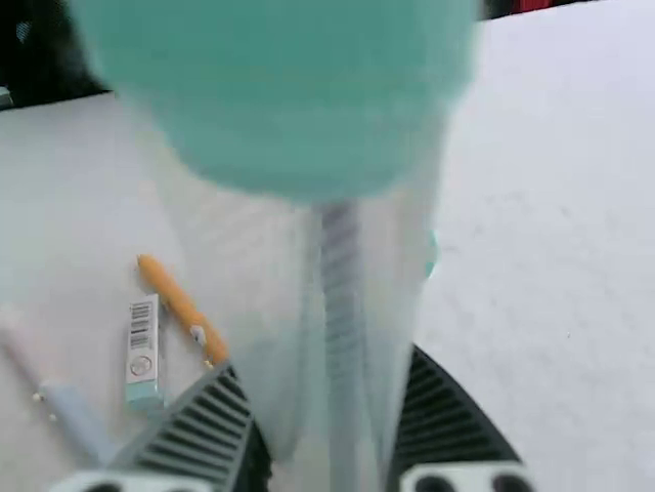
the surface at (637, 356) z distance from camera (m):
0.254
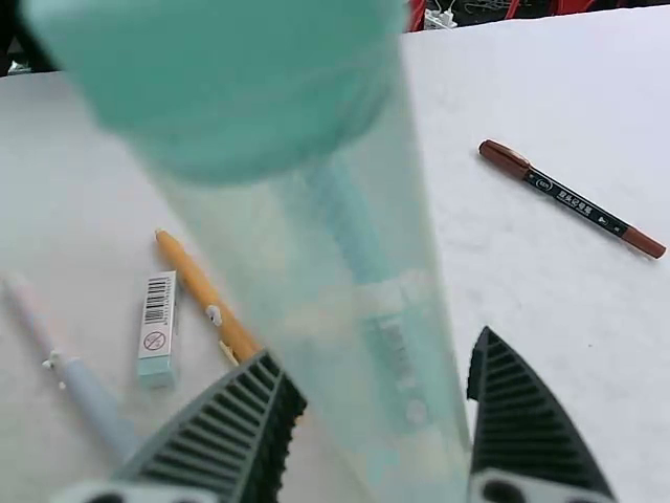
the surface at (555, 292) z distance from camera (m):
0.255
